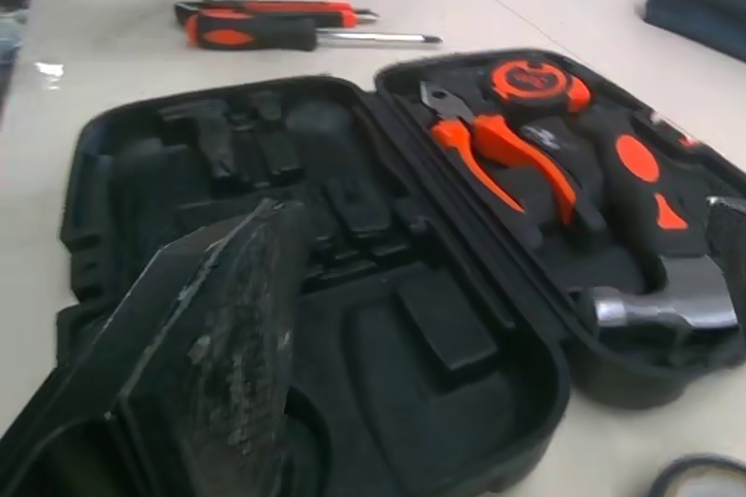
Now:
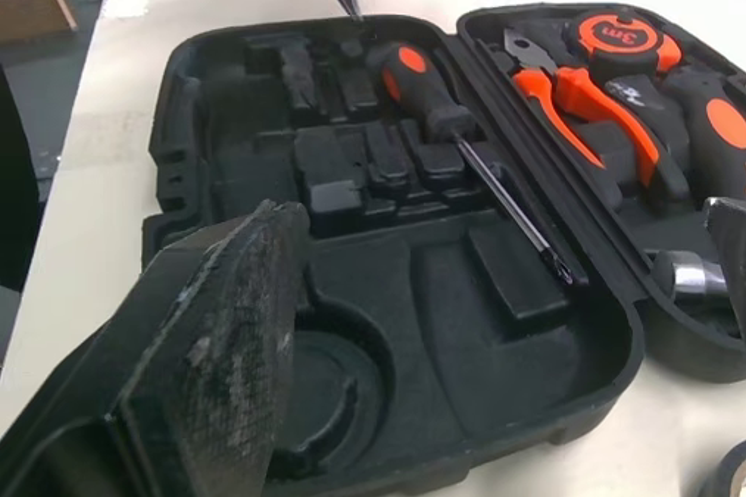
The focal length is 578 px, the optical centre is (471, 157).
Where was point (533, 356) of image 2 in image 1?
[467, 406]
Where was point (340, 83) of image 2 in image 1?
[261, 148]
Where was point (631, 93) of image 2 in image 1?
[546, 135]
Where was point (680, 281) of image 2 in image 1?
[602, 316]
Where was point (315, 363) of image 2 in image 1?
hidden
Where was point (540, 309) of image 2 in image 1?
[472, 358]
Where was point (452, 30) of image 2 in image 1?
[370, 86]
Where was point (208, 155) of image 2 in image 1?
[126, 235]
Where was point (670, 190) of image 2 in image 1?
[588, 228]
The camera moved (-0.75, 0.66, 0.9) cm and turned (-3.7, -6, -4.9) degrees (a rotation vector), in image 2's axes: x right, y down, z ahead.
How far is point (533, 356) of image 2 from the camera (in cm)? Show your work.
Match in image 1: (467, 406)
Lens distortion: small
With the camera's turn undone = (467, 406) rotated by (3.7, 6, 4.9) degrees = (508, 365)
Parallax in x = 508 − 533 = -25 px
Pixels from centre = 508 − 471 = 37 px
Depth = (focal length × move right − pixels from centre × move ahead) / parallax = (578 × (-0.75) − 37 × 0.9) / (-25) = (-433.5 − 33.3) / (-25) = -466.8 / (-25) = 18.7 cm
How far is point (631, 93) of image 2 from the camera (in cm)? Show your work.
Match in image 1: (546, 135)
Lens distortion: small
With the camera's turn undone = (546, 135) rotated by (3.7, 6, 4.9) degrees = (612, 106)
Parallax in x = 612 − 631 = -19 px
Pixels from centre = 612 − 471 = 141 px
Depth = (focal length × move right − pixels from centre × move ahead) / parallax = (578 × (-0.75) − 141 × 0.9) / (-19) = (-433.5 − 126.9) / (-19) = -560.4 / (-19) = 29.5 cm
